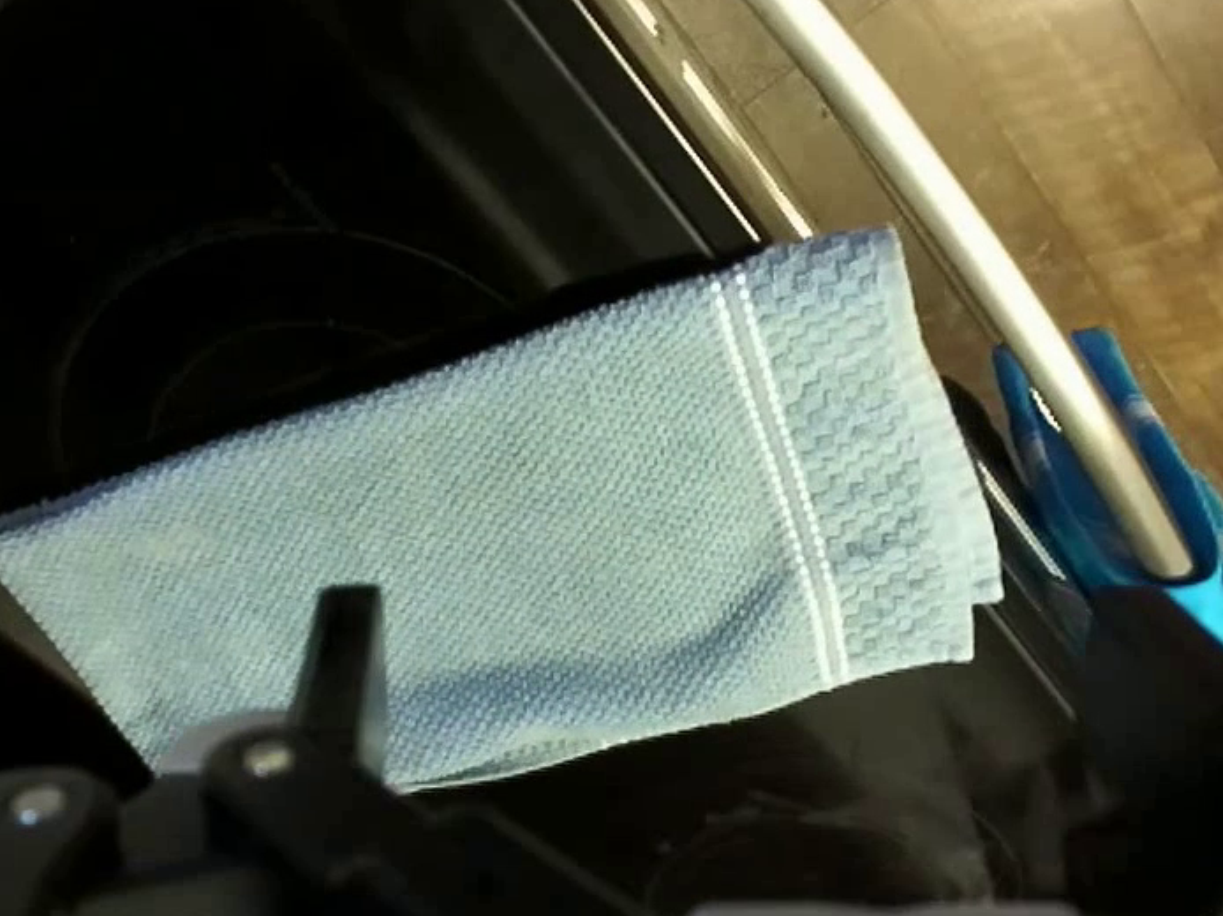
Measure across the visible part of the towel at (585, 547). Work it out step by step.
Physical span ~ 38.4 cm
Opposite edges: (105, 708), (954, 425)
Apparent span = sqrt((954 - 105)**2 + (708 - 425)**2) = 895 px
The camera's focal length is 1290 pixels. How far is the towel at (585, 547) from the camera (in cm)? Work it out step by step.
Depth = focal length * physical span / apparent span = 1290 * 38.4 / 895 = 55.3 cm
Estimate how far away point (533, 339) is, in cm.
46.8
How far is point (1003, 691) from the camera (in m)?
0.582
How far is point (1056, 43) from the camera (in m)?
1.387
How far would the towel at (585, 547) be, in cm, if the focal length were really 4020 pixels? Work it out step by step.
Depth = focal length * physical span / apparent span = 4020 * 38.4 / 895 = 172.5 cm
